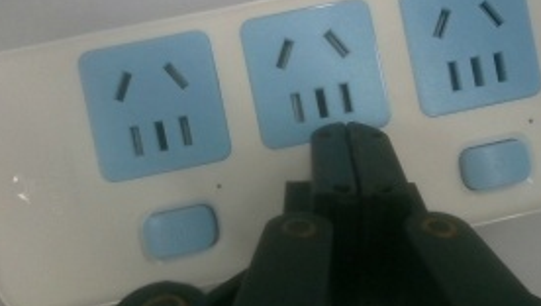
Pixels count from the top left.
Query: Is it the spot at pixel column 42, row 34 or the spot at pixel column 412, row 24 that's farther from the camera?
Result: the spot at pixel column 42, row 34
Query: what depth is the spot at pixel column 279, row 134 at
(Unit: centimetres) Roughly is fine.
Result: 11 centimeters
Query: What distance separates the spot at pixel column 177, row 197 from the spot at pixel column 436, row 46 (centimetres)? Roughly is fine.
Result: 8 centimeters
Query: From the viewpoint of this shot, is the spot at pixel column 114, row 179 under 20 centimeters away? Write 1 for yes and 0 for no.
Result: 1
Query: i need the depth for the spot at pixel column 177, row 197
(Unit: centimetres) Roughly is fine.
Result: 11 centimeters
